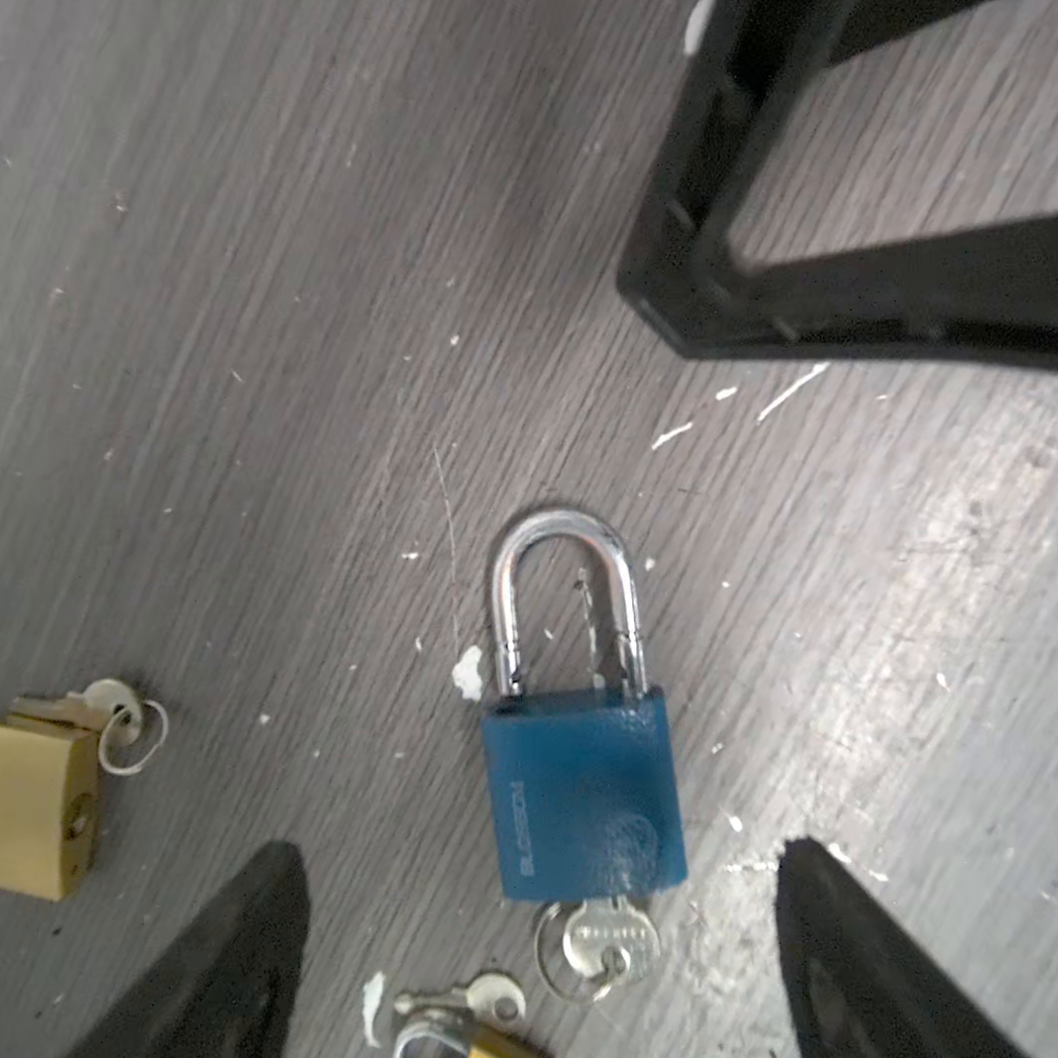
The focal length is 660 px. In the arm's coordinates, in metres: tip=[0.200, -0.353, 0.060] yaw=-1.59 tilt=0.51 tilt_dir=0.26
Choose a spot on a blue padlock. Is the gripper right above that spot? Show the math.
Blue padlock: pixel (584, 801)
Going straight down, the gripper lands at: (555, 787)
Gap right in the picture ≈ 0.005 m
Gap up in the picture ≈ -0.003 m
Picture right, in the arm's axes = (cos(yaw), sin(yaw)) = (cos(-1.59), sin(-1.59)) = (-0.019, -1.000)
Picture up, in the arm's axes = (-sin(yaw), cos(yaw)) = (1.000, -0.019)
Move = gap right × picture right + gap up × picture up = 0.005 × (-0.019, -1.000) + (-0.003) × (1.000, -0.019) = (-0.003, -0.005) m
Goal = tip + move = (0.200, -0.353) + (-0.003, -0.005) = (0.197, -0.358) m
Length of the move = √((-0.003)² + (-0.005)²) = 0.006 m
Lined up (within 0.02 m)? 0.006 < 0.02, so yes
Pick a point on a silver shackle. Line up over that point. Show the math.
Silver shackle: pixel (552, 521)
Going straight down, the gripper lands at: (555, 787)
Gap right in the picture ≈ -0.002 m
Gap up in the picture ≈ 0.049 m
Picture right, in the arm's axes = (cos(yaw), sin(yaw)) = (cos(-1.59), sin(-1.59)) = (-0.019, -1.000)
Picture up, in the arm's axes = (-sin(yaw), cos(yaw)) = (1.000, -0.019)
Move = gap right × picture right + gap up × picture up = -0.002 × (-0.019, -1.000) + 0.049 × (1.000, -0.019) = (0.049, 0.001) m
Goal = tip + move = (0.200, -0.353) + (0.049, 0.001) = (0.249, -0.352) m
Length of the move = √(0.049² + 0.001²) = 0.049 m
Lined up already (within 0.02 m)? 0.049 ≥ 0.02, so no
